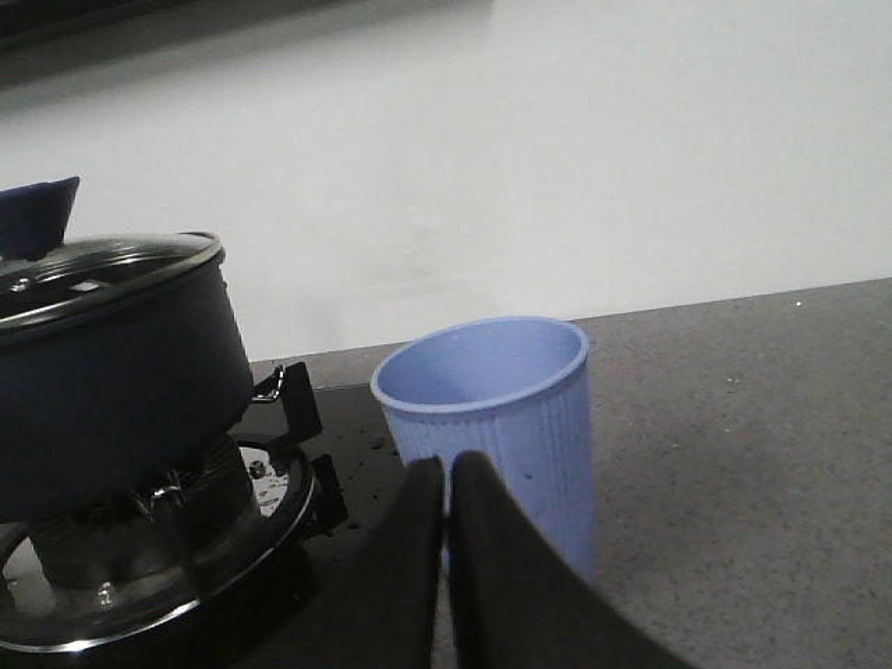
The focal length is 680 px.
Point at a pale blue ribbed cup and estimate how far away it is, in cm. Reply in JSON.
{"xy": [488, 418], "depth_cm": 21.9}
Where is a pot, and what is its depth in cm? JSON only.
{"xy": [112, 375], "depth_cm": 27.7}
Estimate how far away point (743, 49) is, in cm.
51.6
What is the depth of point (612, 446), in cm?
37.8
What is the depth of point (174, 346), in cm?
29.7
